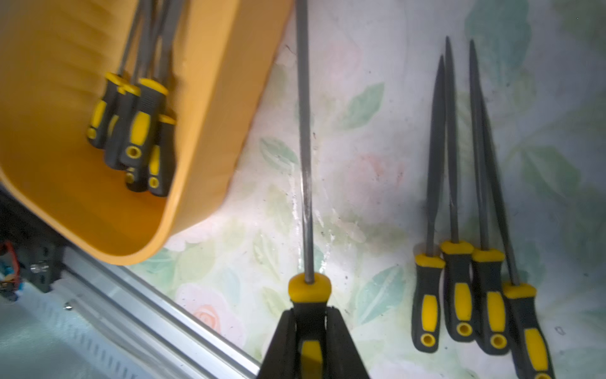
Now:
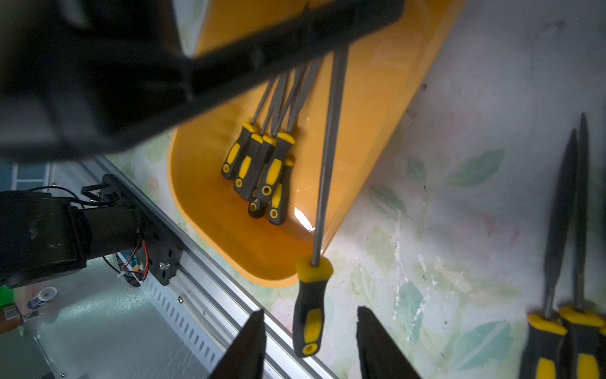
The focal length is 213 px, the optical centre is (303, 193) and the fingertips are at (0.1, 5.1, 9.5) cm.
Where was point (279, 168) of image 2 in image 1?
[147, 124]
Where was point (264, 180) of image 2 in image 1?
[127, 140]
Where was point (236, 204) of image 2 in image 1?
[113, 178]
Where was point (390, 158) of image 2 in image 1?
[277, 105]
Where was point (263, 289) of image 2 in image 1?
[163, 276]
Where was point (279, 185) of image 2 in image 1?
[155, 147]
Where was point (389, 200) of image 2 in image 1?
[281, 154]
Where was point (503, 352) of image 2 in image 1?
[398, 297]
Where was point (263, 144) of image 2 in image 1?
[127, 96]
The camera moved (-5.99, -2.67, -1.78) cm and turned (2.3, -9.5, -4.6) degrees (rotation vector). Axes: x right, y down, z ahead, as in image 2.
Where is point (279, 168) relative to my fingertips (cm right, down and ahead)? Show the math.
Same point in image 1: (147, 124)
Lens distortion: small
Corrected for the turn = (147, 124) rotated by (-2.3, 9.5, 4.6) degrees = (202, 130)
Disparity in x = 202 − 279 = -77 px
Pixels from centre = 202 − 303 = -101 px
Depth = (focal length × move right − pixels from centre × move ahead) / disparity = (213 × (-5.99) − (-101) × (-1.78)) / (-77) = (-1275.87 − 179.78) / (-77) = -1455.65 / (-77) = 18.9 cm
Right of the camera = (x − centre x) × depth / focal length = (279 − 303) × 18.9 / 213 = -2.1 cm
Down from the camera = (y − centre y) × depth / focal length = (168 − 193) × 18.9 / 213 = -2.2 cm
From the fingertips = (right, down, depth) − fingertips = (-2.1, -2.2, 18.9) − (0.1, 5.1, 9.5) = (-2.2, -7.3, 9.4) cm
Would the fingertips close on that exact spot? no
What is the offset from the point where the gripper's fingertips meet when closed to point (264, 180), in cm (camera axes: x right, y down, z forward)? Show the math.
Same point in image 1: (127, 140)
Lens distortion: small
Corrected for the turn = (127, 140) rotated by (-2.3, 9.5, 4.6) degrees = (185, 143)
Disparity in x = 185 − 264 = -79 px
Pixels from centre = 185 − 303 = -118 px
Depth = (focal length × move right − pixels from centre × move ahead) / disparity = (213 × (-5.99) − (-118) × (-1.78)) / (-79) = (-1275.87 − 210.04) / (-79) = -1485.91 / (-79) = 18.8 cm
Right of the camera = (x − centre x) × depth / focal length = (264 − 303) × 18.8 / 213 = -3.4 cm
Down from the camera = (y − centre y) × depth / focal length = (180 − 193) × 18.8 / 213 = -1.1 cm
From the fingertips = (right, down, depth) − fingertips = (-3.4, -1.1, 18.8) − (0.1, 5.1, 9.5) = (-3.5, -6.2, 9.3) cm
Would the fingertips close on that exact spot? no
